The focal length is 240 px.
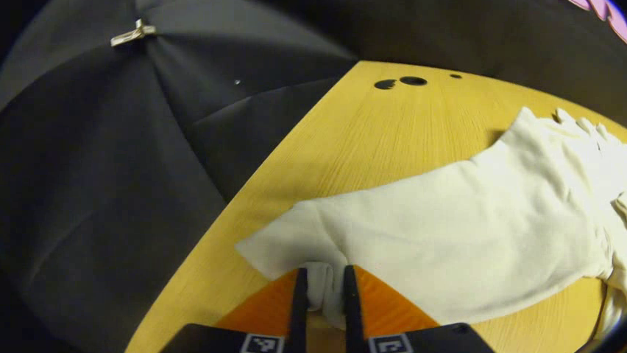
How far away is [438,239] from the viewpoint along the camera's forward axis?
0.155 m

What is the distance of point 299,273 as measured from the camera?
0.407 ft

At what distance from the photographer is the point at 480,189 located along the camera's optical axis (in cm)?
18.1

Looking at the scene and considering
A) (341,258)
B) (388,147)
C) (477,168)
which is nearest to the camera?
(341,258)

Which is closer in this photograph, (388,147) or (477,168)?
(477,168)

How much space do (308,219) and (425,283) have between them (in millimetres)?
100

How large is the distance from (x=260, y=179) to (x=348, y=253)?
142 millimetres

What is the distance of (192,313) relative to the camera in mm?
137

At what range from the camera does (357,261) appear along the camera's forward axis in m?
0.148

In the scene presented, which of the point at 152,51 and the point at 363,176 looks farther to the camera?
the point at 152,51

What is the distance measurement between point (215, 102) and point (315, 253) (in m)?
0.471

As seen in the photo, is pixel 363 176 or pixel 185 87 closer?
pixel 363 176

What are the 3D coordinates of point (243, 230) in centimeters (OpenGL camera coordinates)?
(-6.3, -5.5, -20.1)

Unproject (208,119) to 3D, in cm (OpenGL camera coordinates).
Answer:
(-24.1, 14.7, -48.7)

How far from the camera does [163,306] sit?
0.141m

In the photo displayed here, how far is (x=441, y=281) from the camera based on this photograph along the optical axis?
129mm

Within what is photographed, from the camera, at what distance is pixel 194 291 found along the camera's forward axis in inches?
6.03

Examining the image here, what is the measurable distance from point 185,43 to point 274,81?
9.25 inches

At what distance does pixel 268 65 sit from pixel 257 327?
0.536 metres

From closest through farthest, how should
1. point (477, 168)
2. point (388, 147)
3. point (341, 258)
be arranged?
1. point (341, 258)
2. point (477, 168)
3. point (388, 147)

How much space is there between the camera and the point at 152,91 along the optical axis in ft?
1.231

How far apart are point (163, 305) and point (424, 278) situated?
0.211m

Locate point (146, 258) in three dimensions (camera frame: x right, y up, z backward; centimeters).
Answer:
(-39.2, -21.6, -41.8)
